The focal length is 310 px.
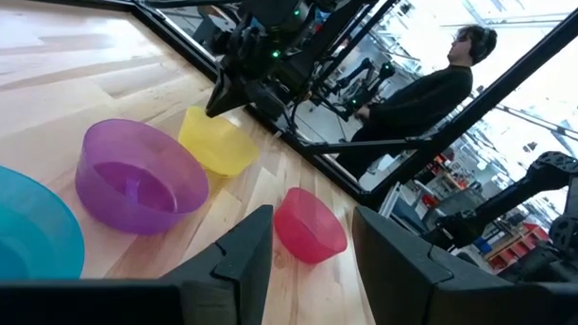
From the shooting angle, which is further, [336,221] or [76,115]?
[336,221]

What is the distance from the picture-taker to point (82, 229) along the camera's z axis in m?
0.24

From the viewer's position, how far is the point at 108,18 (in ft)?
1.85

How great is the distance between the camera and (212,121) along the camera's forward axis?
18.46 inches

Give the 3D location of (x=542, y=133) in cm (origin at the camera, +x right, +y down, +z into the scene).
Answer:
(330.8, -37.5, 394.3)

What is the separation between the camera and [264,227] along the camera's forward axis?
0.288ft

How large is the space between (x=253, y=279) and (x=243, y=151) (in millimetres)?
411

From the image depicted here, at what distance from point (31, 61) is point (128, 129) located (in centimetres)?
15.4

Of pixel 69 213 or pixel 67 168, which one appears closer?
pixel 69 213

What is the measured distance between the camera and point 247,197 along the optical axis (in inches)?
17.65

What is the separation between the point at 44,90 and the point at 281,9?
0.27 metres

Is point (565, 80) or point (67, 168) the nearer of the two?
point (67, 168)

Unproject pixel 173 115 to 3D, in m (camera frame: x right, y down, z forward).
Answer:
(-0.178, -0.071, 0.470)

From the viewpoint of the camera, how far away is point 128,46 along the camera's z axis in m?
0.54

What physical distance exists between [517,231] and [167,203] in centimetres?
479.6

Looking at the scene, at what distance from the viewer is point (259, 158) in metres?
0.58

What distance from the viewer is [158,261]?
26.8 centimetres
